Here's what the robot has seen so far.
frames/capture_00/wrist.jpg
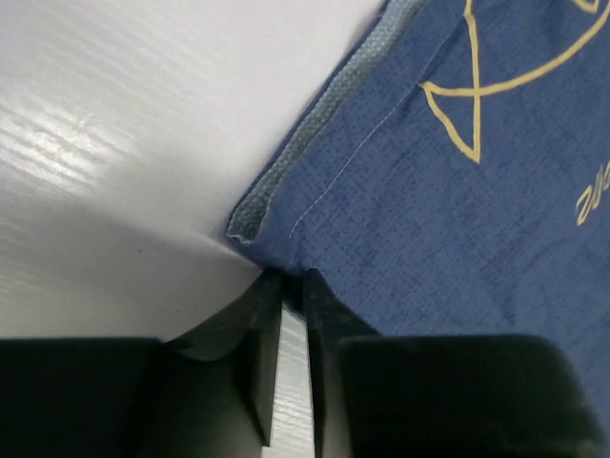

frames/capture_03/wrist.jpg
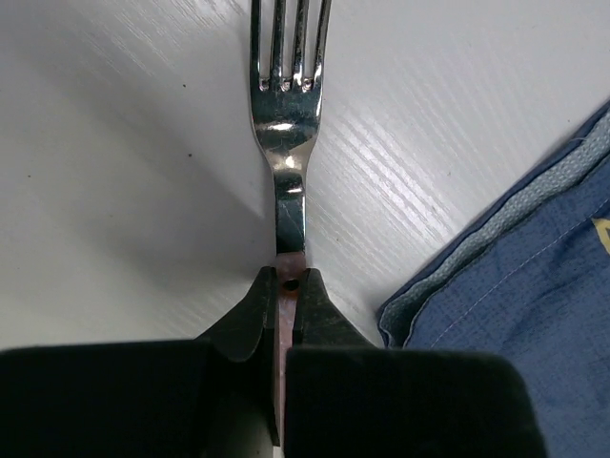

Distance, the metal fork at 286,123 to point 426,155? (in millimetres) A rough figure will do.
57 mm.
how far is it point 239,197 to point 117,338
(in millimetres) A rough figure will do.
77 mm.
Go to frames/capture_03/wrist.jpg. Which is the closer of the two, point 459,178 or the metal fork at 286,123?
The metal fork at 286,123.
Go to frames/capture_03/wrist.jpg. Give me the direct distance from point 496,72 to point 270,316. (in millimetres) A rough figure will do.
119 mm.
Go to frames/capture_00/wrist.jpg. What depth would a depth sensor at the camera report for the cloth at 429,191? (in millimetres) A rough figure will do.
171 mm.
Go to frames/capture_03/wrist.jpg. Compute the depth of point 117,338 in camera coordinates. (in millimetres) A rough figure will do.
149 mm.
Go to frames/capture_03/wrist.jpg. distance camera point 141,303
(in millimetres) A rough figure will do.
145 mm.
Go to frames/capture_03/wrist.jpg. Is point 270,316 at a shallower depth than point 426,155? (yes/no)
Yes.
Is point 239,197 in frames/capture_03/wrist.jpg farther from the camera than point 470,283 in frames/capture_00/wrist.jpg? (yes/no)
No.
